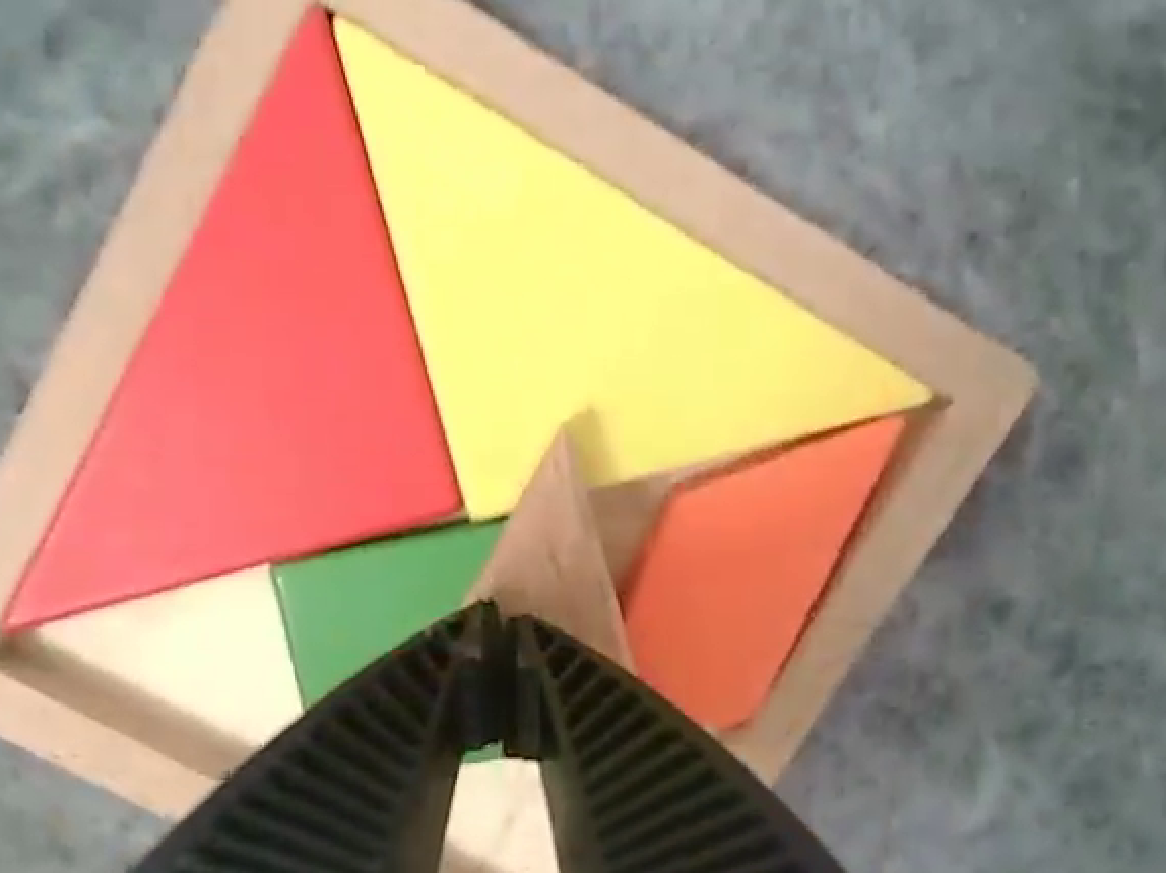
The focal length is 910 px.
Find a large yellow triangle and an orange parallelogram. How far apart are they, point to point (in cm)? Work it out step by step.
Large yellow triangle: at (575, 305), depth ~ 12.4 cm
Orange parallelogram: at (758, 571), depth ~ 13.2 cm
Gap in the image plane ~ 4.5 cm
Depth gap = 13.2 - 12.4 = 0.8 cm
Total distance = sqrt(gap in the image plane**2 + depth gap**2) = sqrt(4.5**2 + 0.8**2) = 4.6 cm
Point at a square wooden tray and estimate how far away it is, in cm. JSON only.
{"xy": [965, 413], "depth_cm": 13.0}
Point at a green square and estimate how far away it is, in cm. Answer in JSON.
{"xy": [374, 620], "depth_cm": 13.1}
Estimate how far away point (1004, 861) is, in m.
0.150
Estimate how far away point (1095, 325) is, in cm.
13.5
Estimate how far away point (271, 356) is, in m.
0.123
